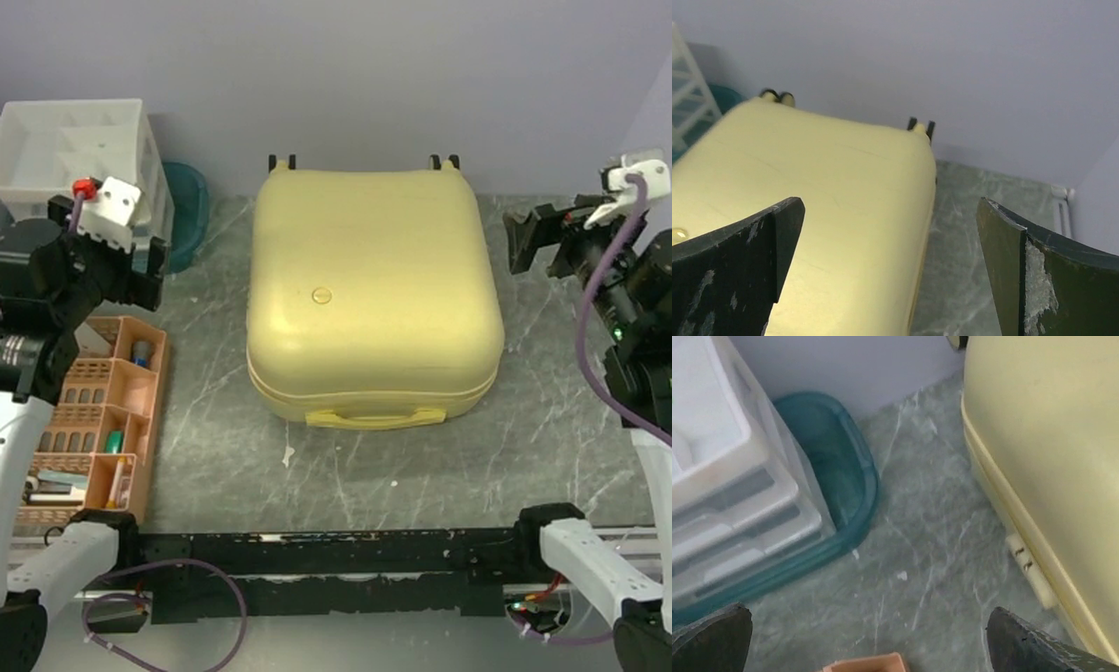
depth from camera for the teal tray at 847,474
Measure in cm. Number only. 57.5
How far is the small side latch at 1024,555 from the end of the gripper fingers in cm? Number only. 27.7
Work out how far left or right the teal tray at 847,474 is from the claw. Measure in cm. left 4.7
